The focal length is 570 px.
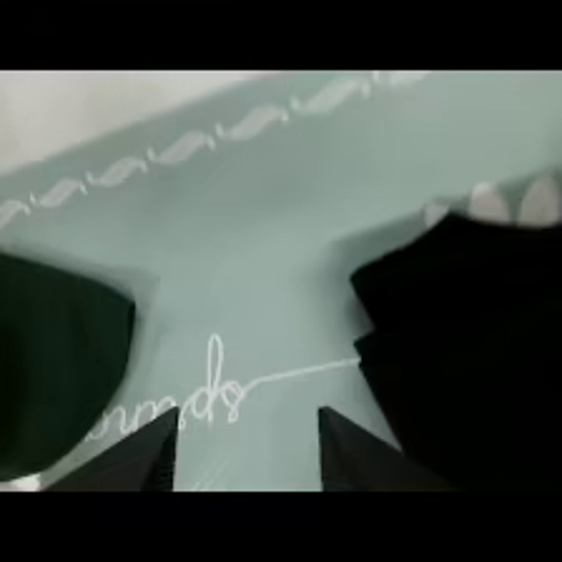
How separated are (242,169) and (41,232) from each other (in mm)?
117

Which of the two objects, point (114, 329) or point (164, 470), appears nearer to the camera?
point (164, 470)

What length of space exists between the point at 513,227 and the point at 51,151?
0.724 feet

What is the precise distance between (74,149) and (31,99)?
0.03m

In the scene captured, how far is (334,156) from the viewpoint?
0.25 meters

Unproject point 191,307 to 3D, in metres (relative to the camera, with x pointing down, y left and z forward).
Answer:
(-0.002, 0.026, 0.286)

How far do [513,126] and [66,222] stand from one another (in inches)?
8.36

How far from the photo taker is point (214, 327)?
28.4 cm

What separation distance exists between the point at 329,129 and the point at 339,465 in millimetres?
150

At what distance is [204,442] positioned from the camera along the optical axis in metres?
0.30

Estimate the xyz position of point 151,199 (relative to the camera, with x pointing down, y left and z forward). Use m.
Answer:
(-0.055, 0.045, 0.282)

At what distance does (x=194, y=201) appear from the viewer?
27.5 centimetres

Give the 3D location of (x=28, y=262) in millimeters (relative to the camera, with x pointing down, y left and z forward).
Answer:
(-27, 117, 312)

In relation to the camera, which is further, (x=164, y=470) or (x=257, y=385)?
(x=257, y=385)

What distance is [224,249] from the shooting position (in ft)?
0.90

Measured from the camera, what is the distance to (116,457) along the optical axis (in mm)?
148

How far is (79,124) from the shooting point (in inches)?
11.30

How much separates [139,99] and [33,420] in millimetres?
182

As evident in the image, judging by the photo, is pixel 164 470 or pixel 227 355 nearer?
pixel 164 470

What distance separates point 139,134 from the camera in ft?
0.91

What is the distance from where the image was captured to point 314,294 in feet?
0.87
